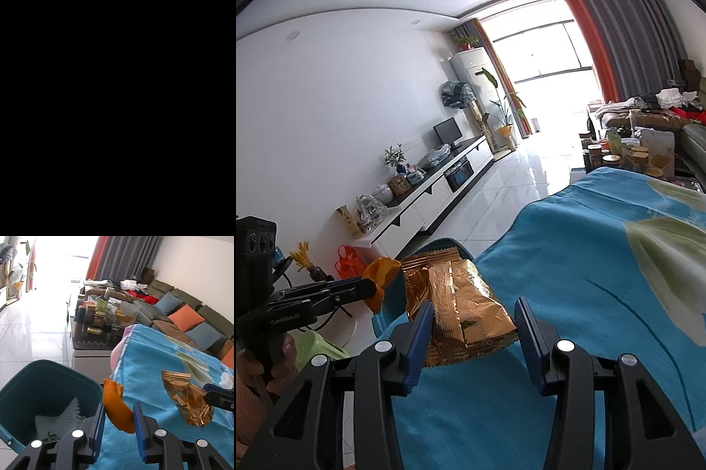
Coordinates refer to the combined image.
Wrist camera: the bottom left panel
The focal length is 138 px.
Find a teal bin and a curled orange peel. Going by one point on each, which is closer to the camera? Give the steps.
Teal bin: pixel (4, 407), depth ≈ 19.3 cm
Curled orange peel: pixel (116, 407), depth ≈ 12.1 cm
Depths: 12.1 < 19.3
Closer: curled orange peel
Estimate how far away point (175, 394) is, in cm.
15.6
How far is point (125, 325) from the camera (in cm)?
100.2
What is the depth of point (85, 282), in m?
2.249
